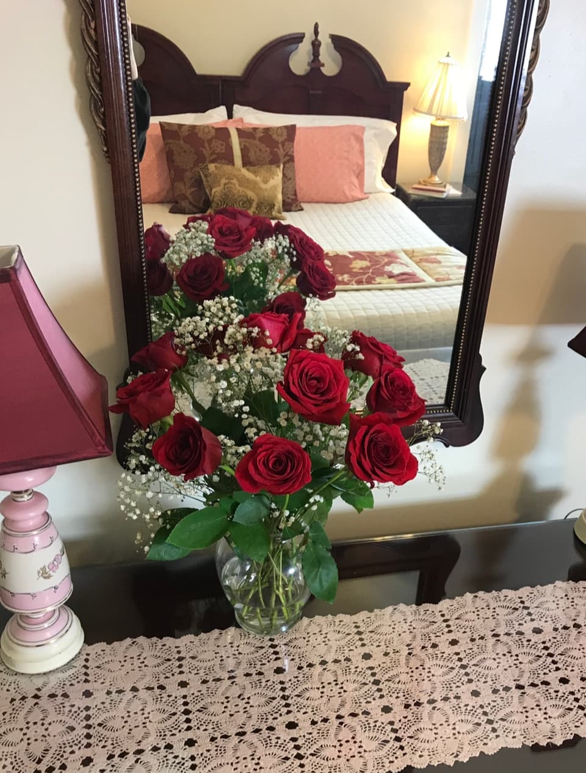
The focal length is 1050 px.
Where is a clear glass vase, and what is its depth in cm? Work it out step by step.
Position in the image: (264, 587)
Edge pixels: (219, 541), (298, 621)
Span in pixels = √((298 - 219)² + (621 - 541)²) = 112 px
Physical span ≈ 16.0 cm
Distance from the camera = focal length · physical span / span in pixels = 1050 · 16.0 / 112 = 150.0 cm
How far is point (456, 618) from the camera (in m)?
1.542
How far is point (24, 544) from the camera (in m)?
1.391
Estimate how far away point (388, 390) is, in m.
1.263
